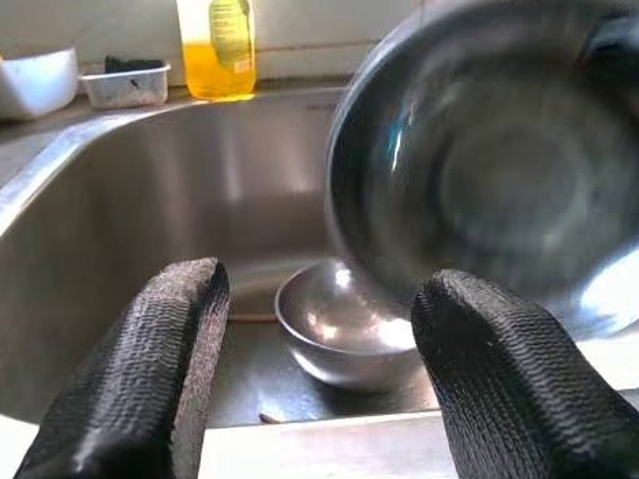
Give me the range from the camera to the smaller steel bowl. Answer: ~483 millimeters.
